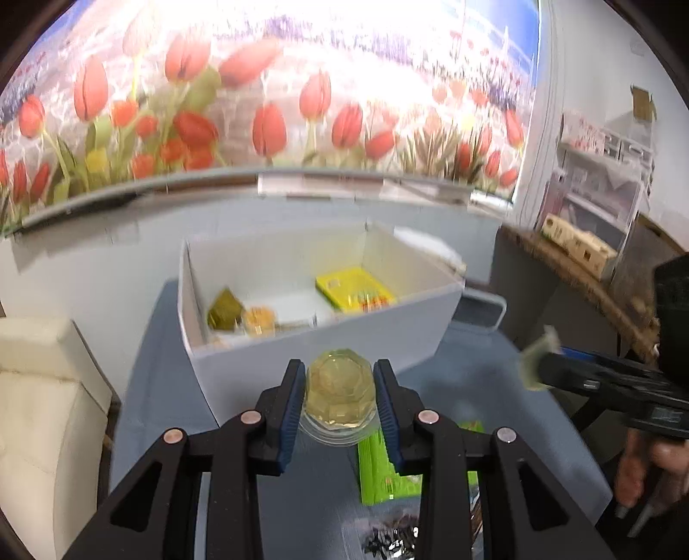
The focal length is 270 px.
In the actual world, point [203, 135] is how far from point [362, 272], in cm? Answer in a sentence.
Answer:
In the real scene, point [203, 135] and point [362, 272] are separated by 36.7 cm, point to point.
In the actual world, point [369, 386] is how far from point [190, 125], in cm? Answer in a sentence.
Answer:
In the real scene, point [369, 386] and point [190, 125] are separated by 46.4 cm, point to point.
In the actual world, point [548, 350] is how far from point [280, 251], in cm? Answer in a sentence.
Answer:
In the real scene, point [548, 350] and point [280, 251] are separated by 33.9 cm, point to point.
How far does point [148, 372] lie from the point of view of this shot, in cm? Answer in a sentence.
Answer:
Point [148, 372] lies at roughly 25.2 cm from the camera.
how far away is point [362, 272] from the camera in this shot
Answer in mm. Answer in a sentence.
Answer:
The depth of point [362, 272] is 450 mm.
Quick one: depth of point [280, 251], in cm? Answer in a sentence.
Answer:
Point [280, 251] sits 36.9 cm from the camera.
